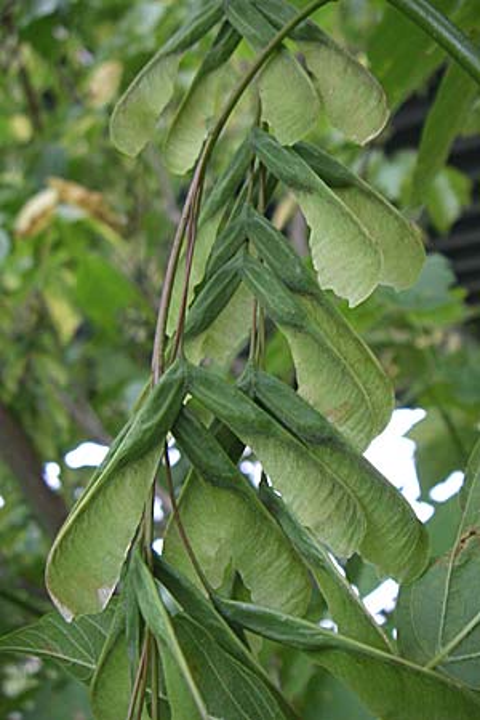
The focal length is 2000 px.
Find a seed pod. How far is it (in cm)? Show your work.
Location: (114, 506)
Opposite edges: (63, 612), (181, 365)
Apparent size = sqrt((181 - 63)**2 + (612 - 365)**2) = 274 px
True size ~ 3.6 cm
Distance = focal length * true size / apparent size = 2000 * 3.6 / 274 = 26.3 cm
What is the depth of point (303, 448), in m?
0.27
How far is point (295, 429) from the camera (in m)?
0.27
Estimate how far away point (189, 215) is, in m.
0.30
